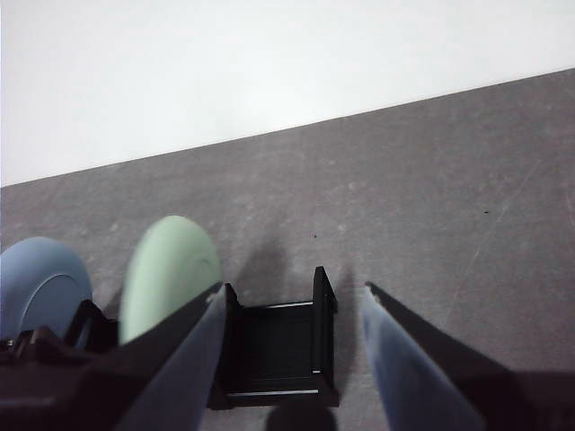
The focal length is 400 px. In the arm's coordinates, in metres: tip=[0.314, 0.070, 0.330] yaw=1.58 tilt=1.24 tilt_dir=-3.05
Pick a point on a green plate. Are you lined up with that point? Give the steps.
Green plate: pixel (174, 265)
Spot straight below the gripper: below the picture
Error right in the picture ≈ -0.139 m
Error up in the picture ≈ 0.154 m
Picture right, in the arm's axes = (cos(yaw), sin(yaw)) = (cos(1.58), sin(1.58)) = (-0.009, 1.000)
Picture up, in the arm's axes = (-sin(yaw), cos(yaw)) = (-1.000, -0.009)
Move = error right * picture right + error up * picture up = -0.139 * (-0.009, 1.000) + 0.154 * (-1.000, -0.009) = (-0.153, -0.140) m
Target = tip + move = (0.314, 0.070) + (-0.153, -0.140) = (0.161, -0.070) m
Length of the move = sqrt((-0.153)^2 + (-0.140)^2) = 0.207 m
Lined up (within 0.02 m)? 0.207 >= 0.02, so no
